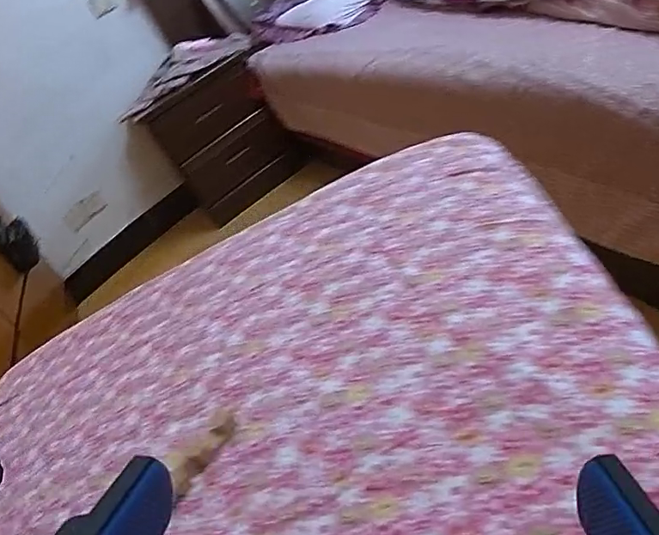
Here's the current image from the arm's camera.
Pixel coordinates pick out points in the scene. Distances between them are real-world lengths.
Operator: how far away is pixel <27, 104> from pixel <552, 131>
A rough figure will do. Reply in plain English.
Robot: It's about 1881 mm.
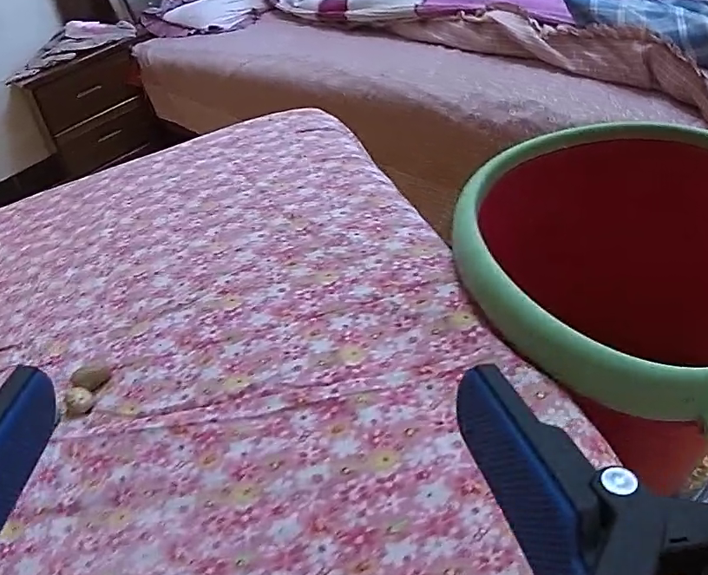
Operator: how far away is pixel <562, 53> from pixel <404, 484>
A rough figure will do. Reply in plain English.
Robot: It's about 785 mm.
